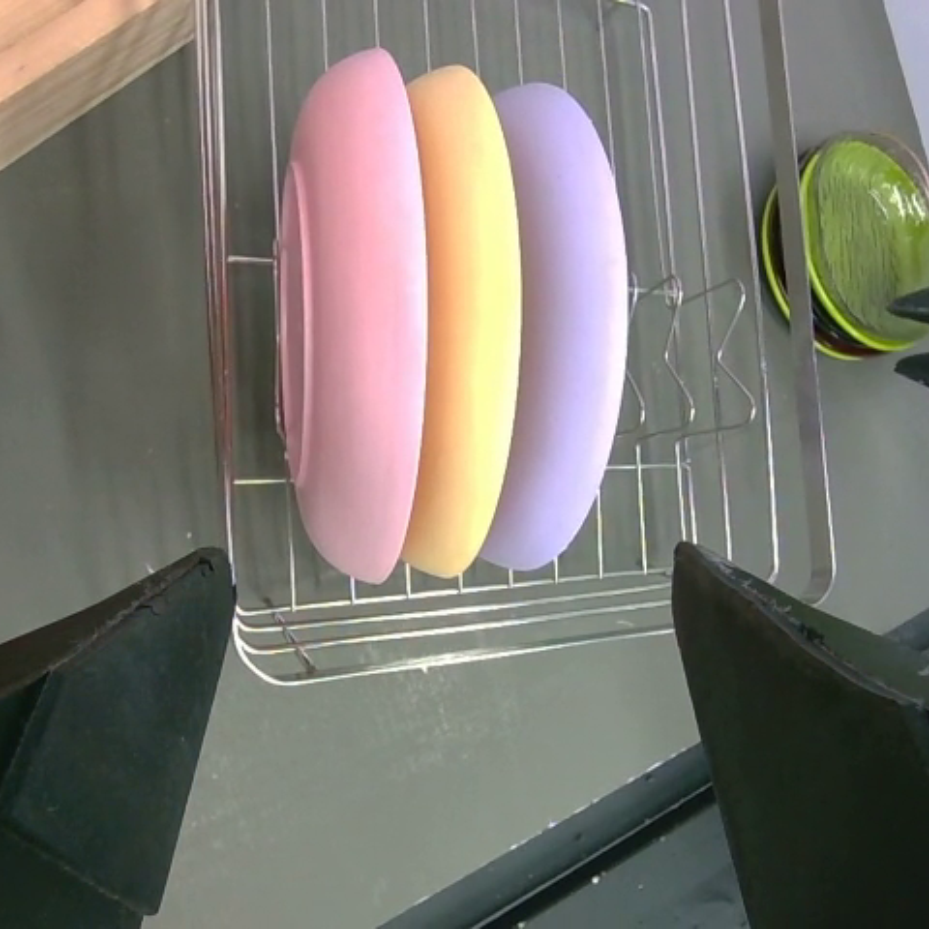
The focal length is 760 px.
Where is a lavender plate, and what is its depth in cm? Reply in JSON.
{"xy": [573, 250], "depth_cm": 23.2}
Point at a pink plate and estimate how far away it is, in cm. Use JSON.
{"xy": [353, 275], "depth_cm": 21.2}
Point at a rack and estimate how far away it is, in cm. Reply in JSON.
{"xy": [651, 68], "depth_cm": 51.8}
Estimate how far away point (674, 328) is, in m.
0.502
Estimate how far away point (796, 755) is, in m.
0.094
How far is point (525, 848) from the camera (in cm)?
44.1
